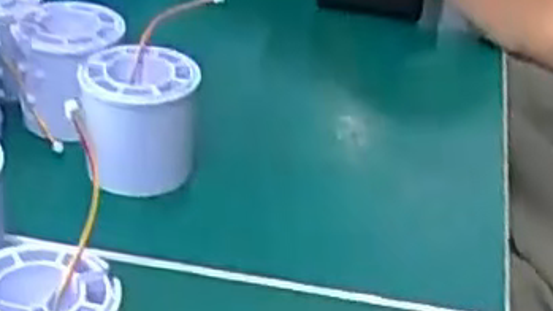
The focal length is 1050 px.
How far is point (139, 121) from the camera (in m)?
0.469
